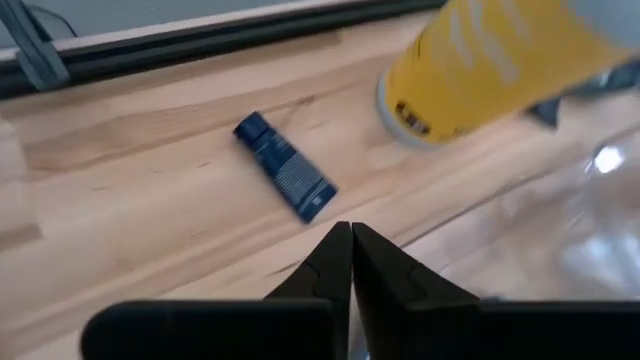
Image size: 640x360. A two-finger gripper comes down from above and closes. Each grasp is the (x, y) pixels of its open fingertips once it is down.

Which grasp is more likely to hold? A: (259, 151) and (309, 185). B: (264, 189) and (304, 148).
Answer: B

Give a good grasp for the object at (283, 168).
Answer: [[261, 190], [305, 146]]

